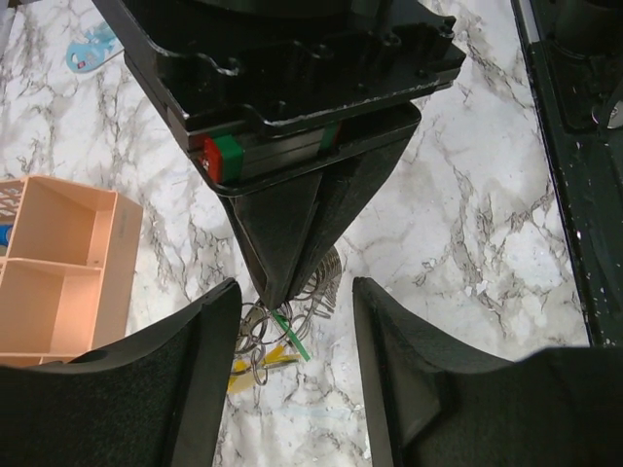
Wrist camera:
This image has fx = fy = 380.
point (598, 409) compared to point (305, 97), nearer	point (598, 409)
point (172, 257) depth from viewpoint (cm)	40
point (187, 251) behind point (555, 314) (depth) (cm)	9
distance between point (172, 257) and point (400, 391) (cm)	37
deeper object, point (400, 391) vs point (464, 38)	point (464, 38)
